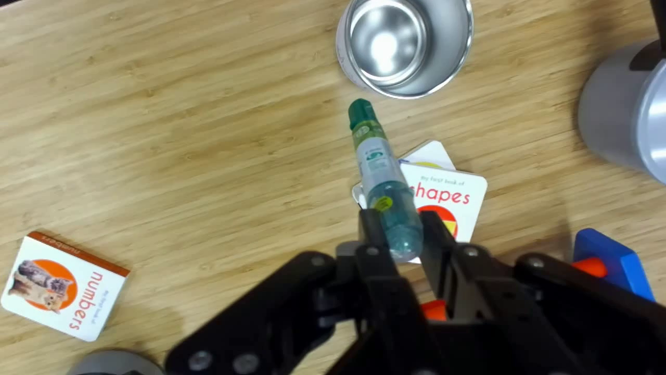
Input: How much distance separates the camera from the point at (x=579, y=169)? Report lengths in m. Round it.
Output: 0.40 m
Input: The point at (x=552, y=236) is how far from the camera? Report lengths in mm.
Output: 415 mm
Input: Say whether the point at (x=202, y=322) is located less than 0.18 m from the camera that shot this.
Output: no
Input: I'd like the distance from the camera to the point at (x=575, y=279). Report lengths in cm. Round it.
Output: 11 cm
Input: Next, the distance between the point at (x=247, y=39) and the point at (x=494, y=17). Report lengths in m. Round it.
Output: 0.22 m
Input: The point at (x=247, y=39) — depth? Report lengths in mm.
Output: 342 mm
